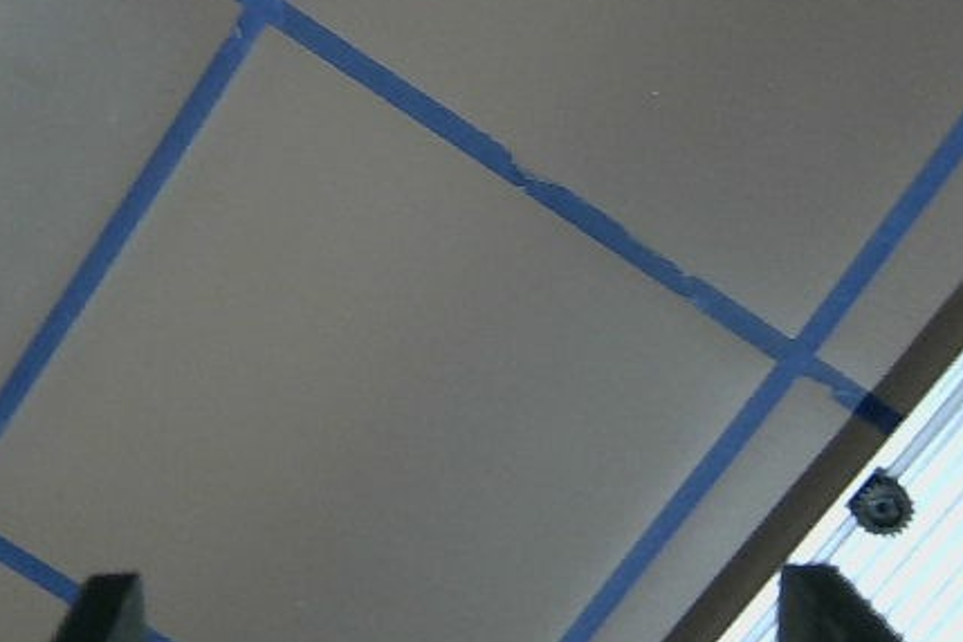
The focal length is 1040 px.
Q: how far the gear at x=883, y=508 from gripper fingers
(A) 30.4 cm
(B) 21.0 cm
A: A
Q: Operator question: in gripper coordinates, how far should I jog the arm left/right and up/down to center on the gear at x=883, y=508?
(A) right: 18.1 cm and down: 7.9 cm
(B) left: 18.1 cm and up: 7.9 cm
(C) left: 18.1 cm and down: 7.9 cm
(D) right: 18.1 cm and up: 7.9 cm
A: A
